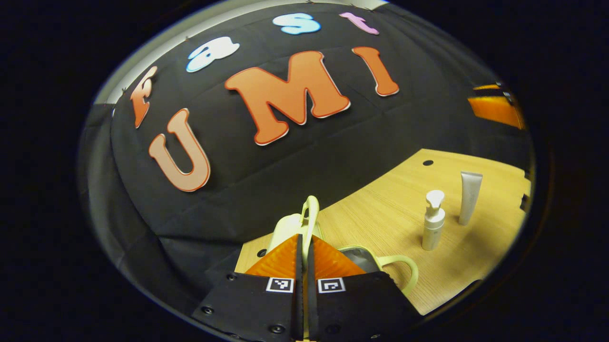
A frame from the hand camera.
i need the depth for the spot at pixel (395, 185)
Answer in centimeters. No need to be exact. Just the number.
61
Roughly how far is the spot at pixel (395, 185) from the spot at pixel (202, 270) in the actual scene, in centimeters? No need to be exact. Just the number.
124
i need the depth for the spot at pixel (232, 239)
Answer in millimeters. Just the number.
653
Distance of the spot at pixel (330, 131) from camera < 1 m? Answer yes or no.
Yes
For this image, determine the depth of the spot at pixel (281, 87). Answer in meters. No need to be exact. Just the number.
0.45
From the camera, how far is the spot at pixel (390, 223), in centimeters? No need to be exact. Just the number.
44
